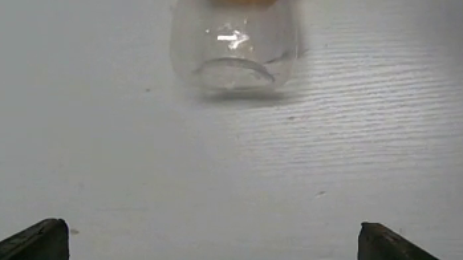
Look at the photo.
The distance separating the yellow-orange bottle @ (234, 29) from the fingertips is fifteen centimetres.
